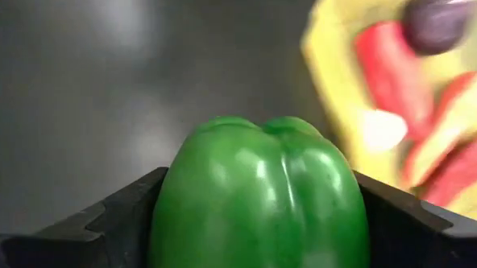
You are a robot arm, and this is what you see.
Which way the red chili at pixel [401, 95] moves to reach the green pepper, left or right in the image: left.
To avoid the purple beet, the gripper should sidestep left.
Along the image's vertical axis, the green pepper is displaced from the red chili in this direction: down.
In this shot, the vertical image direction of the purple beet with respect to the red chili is up.
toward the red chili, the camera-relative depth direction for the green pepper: farther
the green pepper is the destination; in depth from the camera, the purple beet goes closer
